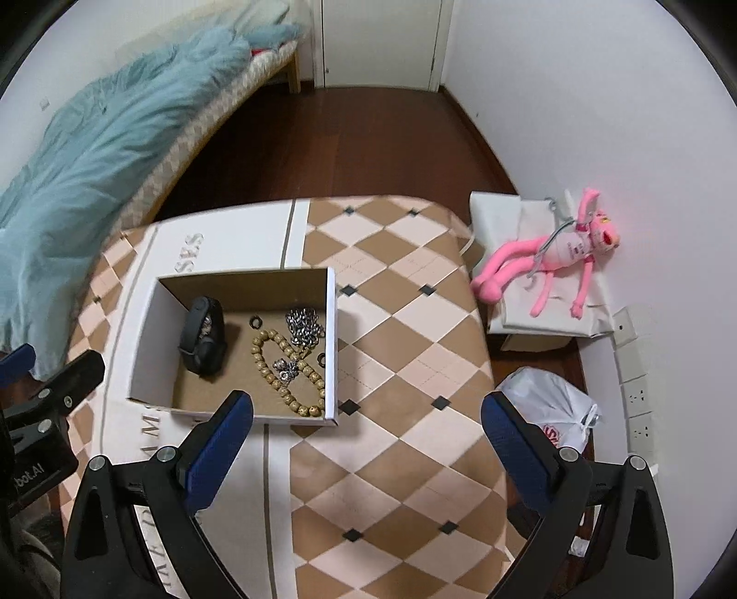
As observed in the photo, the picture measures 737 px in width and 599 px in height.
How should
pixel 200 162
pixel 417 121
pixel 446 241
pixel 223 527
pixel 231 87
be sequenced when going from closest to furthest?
pixel 223 527
pixel 446 241
pixel 231 87
pixel 200 162
pixel 417 121

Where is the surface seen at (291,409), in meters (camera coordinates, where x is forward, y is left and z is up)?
(0.238, 0.067, -0.086)

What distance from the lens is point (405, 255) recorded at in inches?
12.64

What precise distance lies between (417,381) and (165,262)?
1.149 feet

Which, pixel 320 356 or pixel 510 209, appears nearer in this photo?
pixel 320 356

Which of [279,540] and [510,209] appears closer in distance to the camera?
[279,540]

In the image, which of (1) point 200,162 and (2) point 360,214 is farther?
(1) point 200,162

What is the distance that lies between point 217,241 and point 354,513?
13.64 inches

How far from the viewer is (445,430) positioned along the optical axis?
0.234m

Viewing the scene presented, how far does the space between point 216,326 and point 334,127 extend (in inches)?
56.47

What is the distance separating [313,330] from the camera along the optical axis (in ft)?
0.887

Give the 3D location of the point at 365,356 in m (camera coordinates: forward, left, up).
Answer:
(0.266, 0.001, -0.041)

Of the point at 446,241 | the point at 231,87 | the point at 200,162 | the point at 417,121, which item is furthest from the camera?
the point at 417,121

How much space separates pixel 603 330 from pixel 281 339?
28.91 inches

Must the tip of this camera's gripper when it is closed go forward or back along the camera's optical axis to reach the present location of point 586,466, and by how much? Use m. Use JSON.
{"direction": "back", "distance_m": 0.074}

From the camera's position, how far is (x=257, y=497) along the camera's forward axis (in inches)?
7.89

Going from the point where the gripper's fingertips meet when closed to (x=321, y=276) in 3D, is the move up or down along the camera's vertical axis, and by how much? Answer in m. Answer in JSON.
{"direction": "up", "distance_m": 0.067}

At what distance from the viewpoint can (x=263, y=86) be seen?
5.011 feet

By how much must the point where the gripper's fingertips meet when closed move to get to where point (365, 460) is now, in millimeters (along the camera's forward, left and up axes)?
(93, 2, -90)

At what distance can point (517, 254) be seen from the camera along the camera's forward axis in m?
0.631

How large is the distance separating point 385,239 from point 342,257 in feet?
0.187

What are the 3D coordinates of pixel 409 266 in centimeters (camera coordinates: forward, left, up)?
(31.5, -4.9, 5.2)

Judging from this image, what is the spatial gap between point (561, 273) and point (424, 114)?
4.497ft

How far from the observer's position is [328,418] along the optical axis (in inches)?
6.81

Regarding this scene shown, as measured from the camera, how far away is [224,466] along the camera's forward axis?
79 mm

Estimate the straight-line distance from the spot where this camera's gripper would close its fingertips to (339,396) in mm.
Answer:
128

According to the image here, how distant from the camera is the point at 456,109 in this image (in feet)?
4.695
